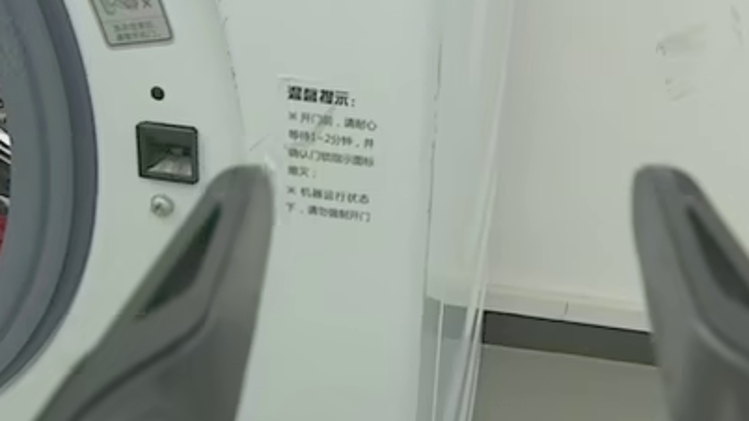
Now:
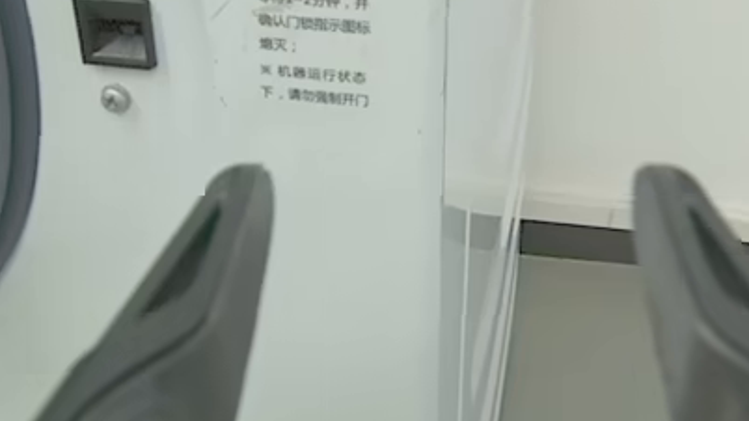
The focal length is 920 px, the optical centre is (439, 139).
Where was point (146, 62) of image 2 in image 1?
[191, 178]
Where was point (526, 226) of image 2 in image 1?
[488, 317]
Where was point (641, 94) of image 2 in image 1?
[597, 196]
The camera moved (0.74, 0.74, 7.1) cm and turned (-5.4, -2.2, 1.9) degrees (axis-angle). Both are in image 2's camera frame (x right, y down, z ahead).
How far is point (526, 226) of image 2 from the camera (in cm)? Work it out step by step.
In image 1: (488, 317)
Lens distortion: small
Corrected for the turn = (488, 317) rotated by (5.4, 2.2, -1.9) degrees = (527, 227)
Parallax in x = 527 - 526 = 1 px, too small to triangulate
Estimated depth ≈ 98.7 cm
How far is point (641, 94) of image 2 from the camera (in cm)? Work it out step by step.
In image 1: (597, 196)
Lens distortion: small
Corrected for the turn = (597, 196) rotated by (5.4, 2.2, -1.9) degrees = (634, 103)
Parallax in y = 103 - 94 = 9 px, too small to triangulate
Estimated depth ≈ 90.0 cm
